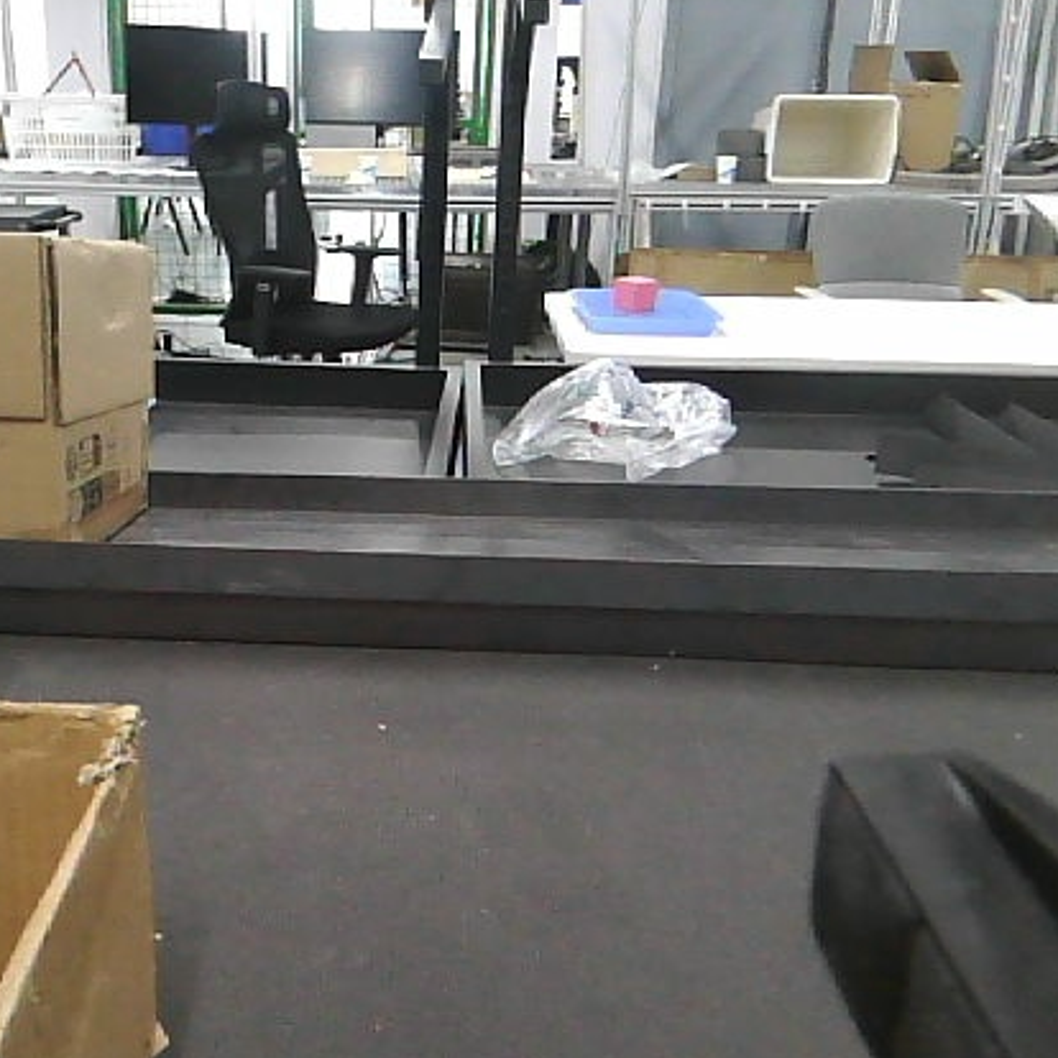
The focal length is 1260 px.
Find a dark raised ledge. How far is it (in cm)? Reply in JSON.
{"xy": [583, 571], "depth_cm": 89.3}
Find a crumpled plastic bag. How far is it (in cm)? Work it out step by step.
Position in the image: (614, 417)
Edges: (517, 412), (734, 429)
Size in pixels = √((734 − 517)² + (429 − 412)²) = 218 px
Real size ≈ 26.8 cm
Distance from the camera = focal length × real size ÷ size in pixels = 1260 × 26.8 ÷ 218 = 154.9 cm
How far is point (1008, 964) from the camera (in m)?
0.08
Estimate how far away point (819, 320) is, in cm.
225.3
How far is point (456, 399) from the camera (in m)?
1.70
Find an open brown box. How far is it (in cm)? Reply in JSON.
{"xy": [60, 954], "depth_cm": 35.0}
